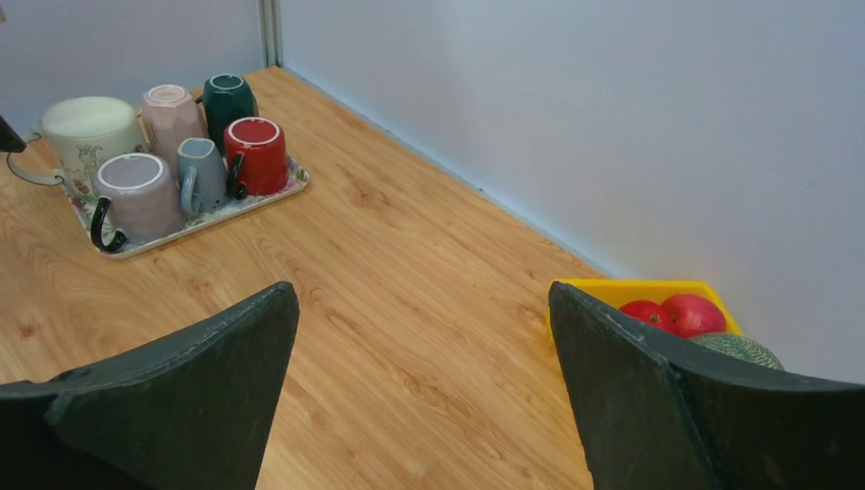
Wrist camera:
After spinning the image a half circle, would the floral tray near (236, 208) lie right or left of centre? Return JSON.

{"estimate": "right"}

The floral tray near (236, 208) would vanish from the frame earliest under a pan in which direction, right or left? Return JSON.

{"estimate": "right"}

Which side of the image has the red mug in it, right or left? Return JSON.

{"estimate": "left"}

